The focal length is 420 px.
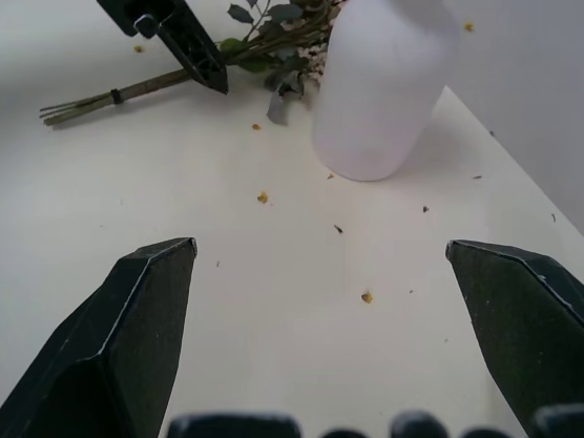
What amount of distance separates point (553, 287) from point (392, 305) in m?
0.208

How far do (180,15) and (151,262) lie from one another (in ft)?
0.804

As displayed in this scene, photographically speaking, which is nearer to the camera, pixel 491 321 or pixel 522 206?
pixel 491 321

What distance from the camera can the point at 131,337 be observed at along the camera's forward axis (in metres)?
0.065

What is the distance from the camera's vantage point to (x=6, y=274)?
240 mm

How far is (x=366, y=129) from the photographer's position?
272mm

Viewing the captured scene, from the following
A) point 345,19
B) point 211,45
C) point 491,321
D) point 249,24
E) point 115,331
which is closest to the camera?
point 115,331

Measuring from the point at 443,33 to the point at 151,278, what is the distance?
21.9cm

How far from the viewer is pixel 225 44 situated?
0.344 meters

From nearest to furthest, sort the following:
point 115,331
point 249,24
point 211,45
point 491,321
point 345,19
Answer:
point 115,331
point 491,321
point 345,19
point 211,45
point 249,24

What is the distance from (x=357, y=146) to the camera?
0.286 m

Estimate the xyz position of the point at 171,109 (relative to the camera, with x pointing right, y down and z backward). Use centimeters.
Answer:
(-9.5, -8.6, -32.4)

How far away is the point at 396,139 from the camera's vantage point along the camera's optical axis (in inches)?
10.91

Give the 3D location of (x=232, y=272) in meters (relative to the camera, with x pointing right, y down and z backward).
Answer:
(-0.038, 0.034, -0.264)

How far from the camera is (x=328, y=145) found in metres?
0.305

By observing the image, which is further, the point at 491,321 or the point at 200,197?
the point at 200,197

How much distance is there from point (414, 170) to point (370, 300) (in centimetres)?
12.3

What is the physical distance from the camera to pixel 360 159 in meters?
0.296

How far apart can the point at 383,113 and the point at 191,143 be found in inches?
5.64

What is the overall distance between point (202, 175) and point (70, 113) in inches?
4.29

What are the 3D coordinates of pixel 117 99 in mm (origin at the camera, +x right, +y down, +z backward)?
(-132, -91, -309)

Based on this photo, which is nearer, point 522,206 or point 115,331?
point 115,331

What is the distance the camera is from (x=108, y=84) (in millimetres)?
326
